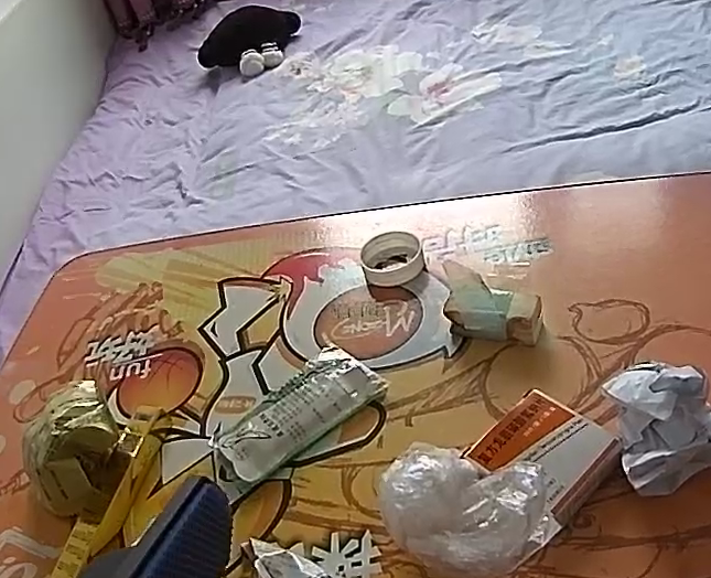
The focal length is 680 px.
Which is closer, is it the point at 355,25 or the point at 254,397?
the point at 254,397

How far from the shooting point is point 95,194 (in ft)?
3.75

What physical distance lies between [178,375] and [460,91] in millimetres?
841

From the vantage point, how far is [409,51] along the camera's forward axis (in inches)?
48.84

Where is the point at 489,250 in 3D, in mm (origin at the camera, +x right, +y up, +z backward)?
(81, 23, -405)

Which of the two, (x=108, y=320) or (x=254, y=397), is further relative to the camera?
(x=108, y=320)

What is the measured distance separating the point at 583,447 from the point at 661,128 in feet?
2.42

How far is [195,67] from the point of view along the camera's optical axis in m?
1.44

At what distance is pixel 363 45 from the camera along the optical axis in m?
1.31

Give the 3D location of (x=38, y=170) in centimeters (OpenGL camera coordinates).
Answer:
(-61.3, 21.5, -117.6)

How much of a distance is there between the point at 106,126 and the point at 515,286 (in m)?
1.18

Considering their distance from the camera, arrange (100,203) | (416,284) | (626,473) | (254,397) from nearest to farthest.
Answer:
(626,473) → (254,397) → (416,284) → (100,203)

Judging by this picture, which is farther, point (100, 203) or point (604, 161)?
point (100, 203)

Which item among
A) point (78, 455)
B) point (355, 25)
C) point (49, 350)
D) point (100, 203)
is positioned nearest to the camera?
point (78, 455)

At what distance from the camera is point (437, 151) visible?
974 millimetres

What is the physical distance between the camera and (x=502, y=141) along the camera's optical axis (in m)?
0.95

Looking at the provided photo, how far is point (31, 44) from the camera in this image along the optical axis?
1.20 metres

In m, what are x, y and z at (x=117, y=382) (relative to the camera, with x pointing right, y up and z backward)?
(-0.151, -0.057, -0.404)

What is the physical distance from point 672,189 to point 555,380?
0.593ft

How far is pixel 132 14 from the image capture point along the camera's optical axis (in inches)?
61.50

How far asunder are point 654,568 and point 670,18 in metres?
1.18

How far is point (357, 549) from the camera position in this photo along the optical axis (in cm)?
28.0

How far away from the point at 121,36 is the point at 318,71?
0.67m
